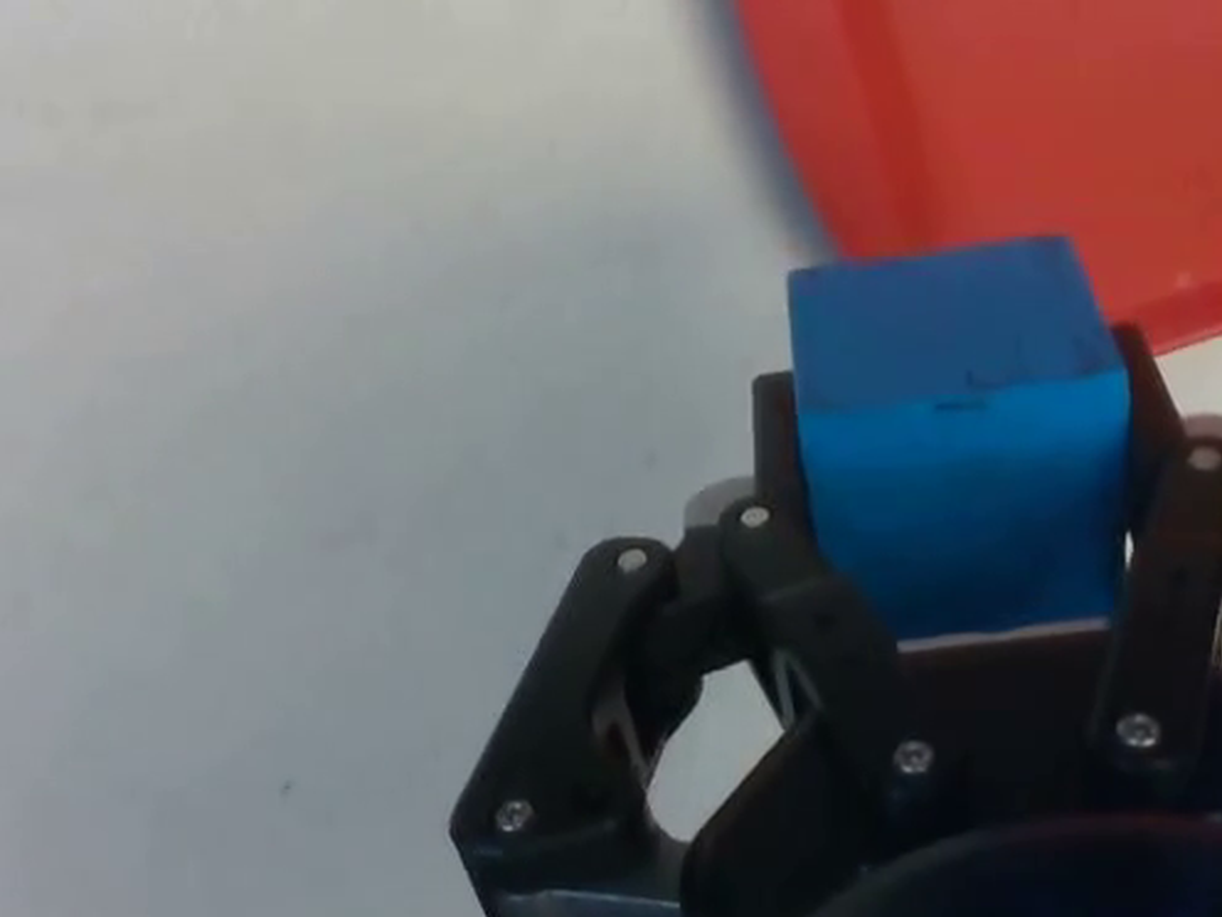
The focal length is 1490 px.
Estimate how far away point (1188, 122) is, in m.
0.388
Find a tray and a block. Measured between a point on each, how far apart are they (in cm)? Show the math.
Tray: at (1132, 124), depth ≈ 38.7 cm
Block: at (957, 427), depth ≈ 18.7 cm
Gap across the image ≈ 12.6 cm
Depth gap = 38.7 - 18.7 = 20.0 cm
Total distance = √(gap across the image² + depth gap²) = √(12.6² + 20.0²) = 23.6 cm
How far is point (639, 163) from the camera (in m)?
0.388
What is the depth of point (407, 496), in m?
0.440
